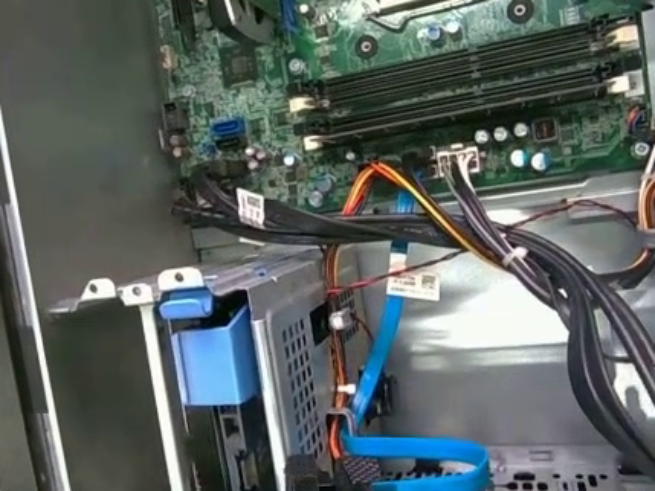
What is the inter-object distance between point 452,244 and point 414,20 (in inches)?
4.75

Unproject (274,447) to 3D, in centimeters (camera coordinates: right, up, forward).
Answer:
(-1.9, -7.0, 20.8)

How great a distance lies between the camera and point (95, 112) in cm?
27.9

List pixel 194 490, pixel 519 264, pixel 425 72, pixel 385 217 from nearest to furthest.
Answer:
pixel 194 490, pixel 519 264, pixel 385 217, pixel 425 72

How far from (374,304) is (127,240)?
5.43 inches

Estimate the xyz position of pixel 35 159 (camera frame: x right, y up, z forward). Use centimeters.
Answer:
(-11.2, 3.3, 22.6)

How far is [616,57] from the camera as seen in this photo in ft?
0.910

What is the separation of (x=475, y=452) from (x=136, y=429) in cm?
16.6

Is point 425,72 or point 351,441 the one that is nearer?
point 351,441

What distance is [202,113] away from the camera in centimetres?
34.7

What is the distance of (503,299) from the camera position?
1.073 feet

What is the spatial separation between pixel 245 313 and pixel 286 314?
2.7cm

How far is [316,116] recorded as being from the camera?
323 millimetres

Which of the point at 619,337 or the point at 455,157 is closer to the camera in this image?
the point at 619,337

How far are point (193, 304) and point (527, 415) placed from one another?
0.215 meters

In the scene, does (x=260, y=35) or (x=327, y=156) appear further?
(x=327, y=156)

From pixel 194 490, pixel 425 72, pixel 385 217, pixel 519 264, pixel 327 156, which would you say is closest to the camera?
pixel 194 490

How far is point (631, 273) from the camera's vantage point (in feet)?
0.861

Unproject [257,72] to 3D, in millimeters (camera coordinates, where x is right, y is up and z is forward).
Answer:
(-39, 96, 333)

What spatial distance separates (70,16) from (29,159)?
0.086 meters

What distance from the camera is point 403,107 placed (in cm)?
30.7

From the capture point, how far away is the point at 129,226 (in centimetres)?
29.7

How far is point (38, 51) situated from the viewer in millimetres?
240
